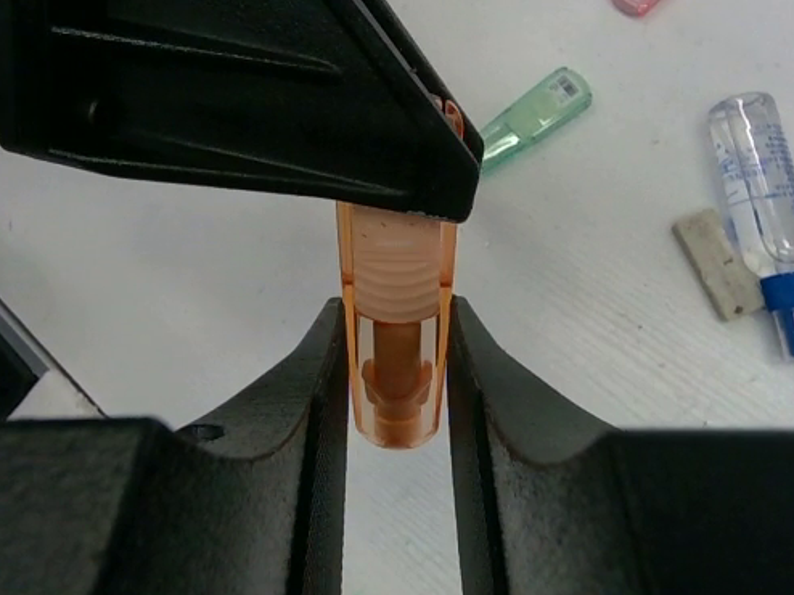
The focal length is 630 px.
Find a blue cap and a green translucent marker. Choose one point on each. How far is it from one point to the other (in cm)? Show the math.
Blue cap: at (791, 295), depth ≈ 28.4 cm
Green translucent marker: at (560, 98), depth ≈ 34.6 cm
Gap in the image plane ≈ 13.5 cm
Depth gap = 34.6 - 28.4 = 6.2 cm
Straight-line distance = sqrt(gap in the image plane^2 + depth gap^2) = sqrt(13.5^2 + 6.2^2) = 14.9 cm
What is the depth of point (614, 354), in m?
0.315
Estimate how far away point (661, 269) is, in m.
0.322
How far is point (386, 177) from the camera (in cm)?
11.9
